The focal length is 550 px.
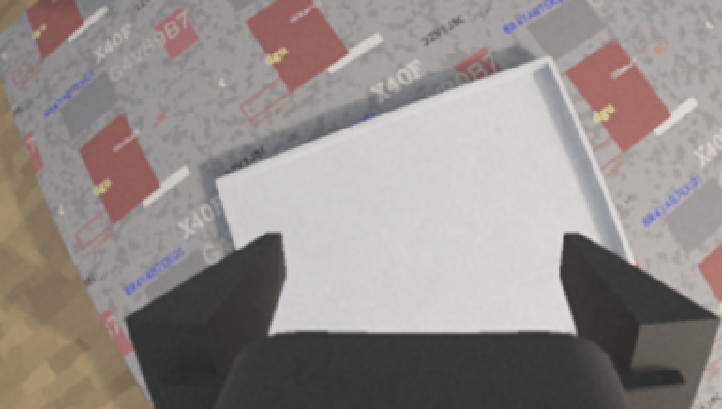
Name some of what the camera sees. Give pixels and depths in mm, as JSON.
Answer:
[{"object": "tray", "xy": [434, 212], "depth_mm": 410}]

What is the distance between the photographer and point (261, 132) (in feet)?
1.434

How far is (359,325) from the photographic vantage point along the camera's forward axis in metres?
0.409

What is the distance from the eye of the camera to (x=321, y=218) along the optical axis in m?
0.421

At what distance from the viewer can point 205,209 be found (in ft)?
1.433

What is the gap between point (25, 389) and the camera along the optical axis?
116.3cm
